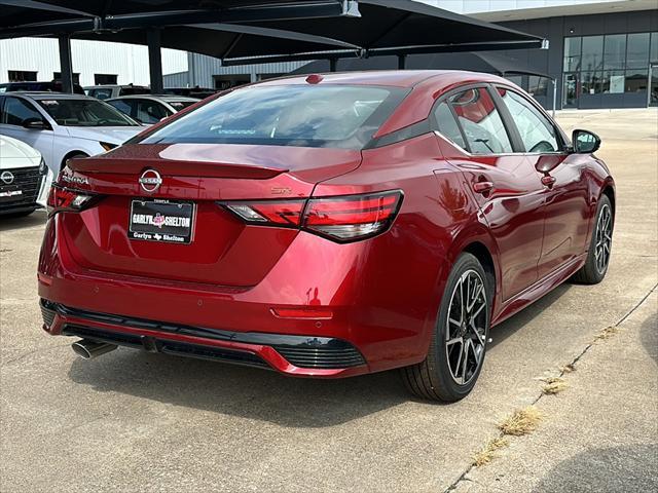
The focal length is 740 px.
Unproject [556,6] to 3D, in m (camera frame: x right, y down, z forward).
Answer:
(14.52, -15.31, 47.19)

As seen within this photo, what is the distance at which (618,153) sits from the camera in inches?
758

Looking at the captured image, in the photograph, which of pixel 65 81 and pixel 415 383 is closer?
pixel 415 383

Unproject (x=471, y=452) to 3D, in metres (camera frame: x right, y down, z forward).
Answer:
(0.60, 0.87, 3.12)

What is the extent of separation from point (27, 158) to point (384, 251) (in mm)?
6792

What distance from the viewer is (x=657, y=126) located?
3138 centimetres

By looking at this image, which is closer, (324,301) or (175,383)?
(324,301)

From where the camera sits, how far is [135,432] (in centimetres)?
332

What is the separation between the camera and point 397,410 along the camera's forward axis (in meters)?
3.55

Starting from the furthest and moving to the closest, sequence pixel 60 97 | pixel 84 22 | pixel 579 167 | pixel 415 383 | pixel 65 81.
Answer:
pixel 65 81
pixel 84 22
pixel 60 97
pixel 579 167
pixel 415 383

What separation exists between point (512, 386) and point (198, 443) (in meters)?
1.64

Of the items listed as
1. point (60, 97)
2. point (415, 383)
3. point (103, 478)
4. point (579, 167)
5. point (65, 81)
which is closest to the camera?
point (103, 478)

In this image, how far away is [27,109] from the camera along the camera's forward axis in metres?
11.2

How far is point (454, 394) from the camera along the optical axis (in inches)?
141

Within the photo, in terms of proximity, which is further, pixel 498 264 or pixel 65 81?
pixel 65 81

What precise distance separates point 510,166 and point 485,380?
1188 mm

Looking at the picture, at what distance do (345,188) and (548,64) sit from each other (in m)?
51.4

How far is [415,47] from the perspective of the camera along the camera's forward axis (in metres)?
23.0

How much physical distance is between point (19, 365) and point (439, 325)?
243cm

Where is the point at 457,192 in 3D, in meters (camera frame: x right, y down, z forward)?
(0.61, -0.26, 3.50)

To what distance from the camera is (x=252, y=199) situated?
9.81 feet

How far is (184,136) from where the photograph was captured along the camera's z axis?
374 centimetres

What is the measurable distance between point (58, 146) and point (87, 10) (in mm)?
5838
